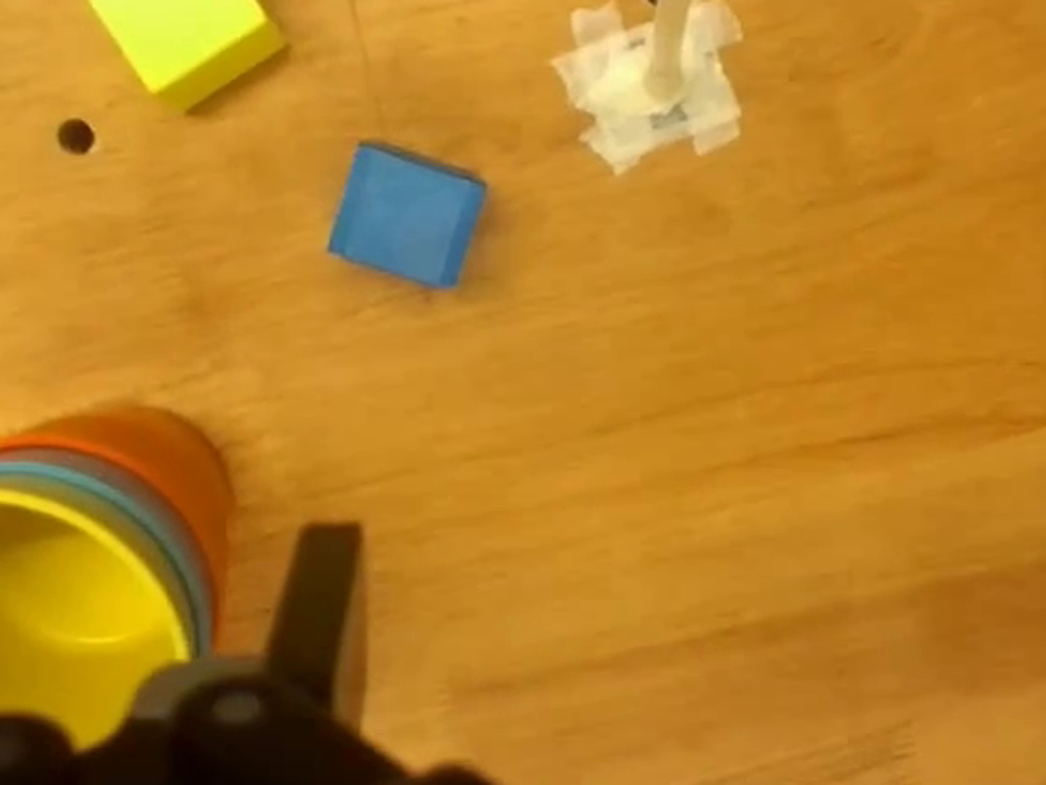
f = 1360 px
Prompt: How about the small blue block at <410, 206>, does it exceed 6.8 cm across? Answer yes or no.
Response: no

